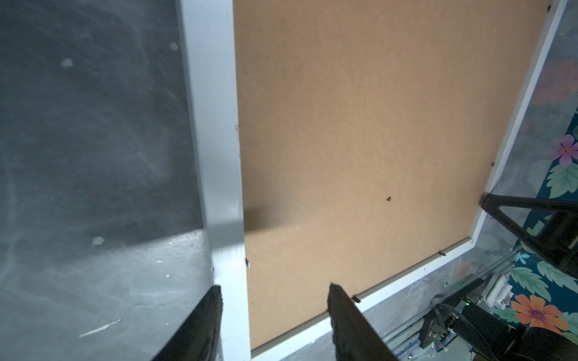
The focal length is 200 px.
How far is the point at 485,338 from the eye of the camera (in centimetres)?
32.2

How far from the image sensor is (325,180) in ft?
0.42

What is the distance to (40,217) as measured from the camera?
86 millimetres

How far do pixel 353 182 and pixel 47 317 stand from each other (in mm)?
181

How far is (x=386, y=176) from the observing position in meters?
0.15

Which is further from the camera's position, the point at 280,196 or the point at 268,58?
the point at 280,196

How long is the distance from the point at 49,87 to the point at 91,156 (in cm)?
2.7

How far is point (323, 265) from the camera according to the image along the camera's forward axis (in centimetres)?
15.5

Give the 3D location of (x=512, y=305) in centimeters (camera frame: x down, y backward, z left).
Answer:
(30.6, -53.9, -62.7)

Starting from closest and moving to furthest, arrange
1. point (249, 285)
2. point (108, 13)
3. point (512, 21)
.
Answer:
point (108, 13)
point (249, 285)
point (512, 21)

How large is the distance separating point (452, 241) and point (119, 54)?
0.35m

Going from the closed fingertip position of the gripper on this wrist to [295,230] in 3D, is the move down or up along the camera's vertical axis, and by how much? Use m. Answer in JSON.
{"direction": "up", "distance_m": 0.022}

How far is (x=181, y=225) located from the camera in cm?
11.4

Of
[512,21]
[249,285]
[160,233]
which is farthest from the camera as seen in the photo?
[512,21]

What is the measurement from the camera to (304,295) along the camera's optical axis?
15.7 centimetres

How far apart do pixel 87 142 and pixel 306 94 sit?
102 millimetres

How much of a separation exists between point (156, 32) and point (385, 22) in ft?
0.38

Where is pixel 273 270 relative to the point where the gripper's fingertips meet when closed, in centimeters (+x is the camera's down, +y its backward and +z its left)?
(0.4, -4.1, 0.2)

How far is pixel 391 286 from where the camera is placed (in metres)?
0.21

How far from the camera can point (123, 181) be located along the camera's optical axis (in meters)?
0.10

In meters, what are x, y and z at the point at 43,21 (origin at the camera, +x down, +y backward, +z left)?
(-0.054, -0.072, 0.083)

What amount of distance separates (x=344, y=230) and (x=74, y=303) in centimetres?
16.3

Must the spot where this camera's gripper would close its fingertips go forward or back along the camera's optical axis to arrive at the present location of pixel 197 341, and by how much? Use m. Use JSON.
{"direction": "back", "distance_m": 0.033}

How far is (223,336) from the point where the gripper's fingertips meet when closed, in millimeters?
33

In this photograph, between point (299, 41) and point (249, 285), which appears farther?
point (249, 285)

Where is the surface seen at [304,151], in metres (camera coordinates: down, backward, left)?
(-0.017, -0.117, -0.015)

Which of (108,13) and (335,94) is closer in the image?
(108,13)
